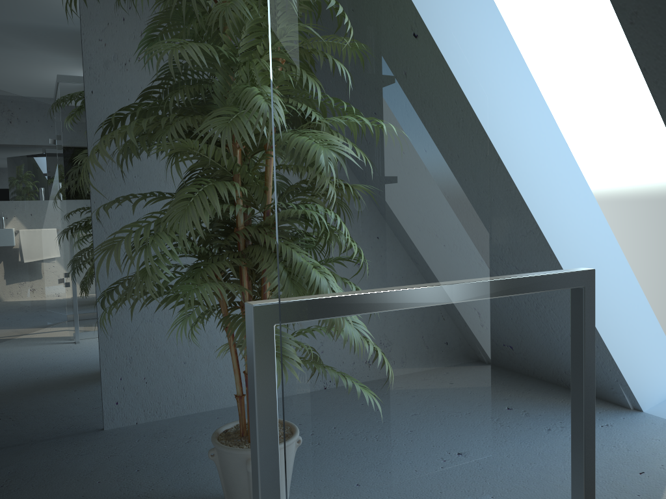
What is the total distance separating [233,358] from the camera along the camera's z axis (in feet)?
6.10

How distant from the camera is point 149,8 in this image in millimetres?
2670

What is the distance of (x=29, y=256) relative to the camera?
250 centimetres

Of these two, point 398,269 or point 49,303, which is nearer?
point 398,269

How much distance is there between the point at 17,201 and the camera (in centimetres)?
247

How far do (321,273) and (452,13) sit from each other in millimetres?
365

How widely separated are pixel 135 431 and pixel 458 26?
96.4 inches

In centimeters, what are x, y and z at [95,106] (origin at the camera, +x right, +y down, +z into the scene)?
(-106, -64, 258)

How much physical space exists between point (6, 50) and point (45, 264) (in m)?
0.92

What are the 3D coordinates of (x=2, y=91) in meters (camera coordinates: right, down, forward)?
(-1.39, -0.66, 2.43)

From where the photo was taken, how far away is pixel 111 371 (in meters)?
2.66

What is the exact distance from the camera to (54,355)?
257cm

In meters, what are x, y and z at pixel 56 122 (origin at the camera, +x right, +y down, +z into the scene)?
(-1.21, -0.56, 2.53)

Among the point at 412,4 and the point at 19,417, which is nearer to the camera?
the point at 412,4

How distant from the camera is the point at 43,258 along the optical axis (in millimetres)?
2528

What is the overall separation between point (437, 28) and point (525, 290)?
14.5 inches

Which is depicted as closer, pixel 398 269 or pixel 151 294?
pixel 398 269

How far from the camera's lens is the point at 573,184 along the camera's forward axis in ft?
2.72

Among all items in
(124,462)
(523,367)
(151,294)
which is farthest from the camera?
(124,462)

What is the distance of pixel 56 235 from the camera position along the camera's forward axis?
8.36 ft

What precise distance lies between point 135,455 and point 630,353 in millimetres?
2063

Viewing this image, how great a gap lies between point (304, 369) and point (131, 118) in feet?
4.64

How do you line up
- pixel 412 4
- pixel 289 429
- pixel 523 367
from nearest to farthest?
pixel 289 429
pixel 412 4
pixel 523 367
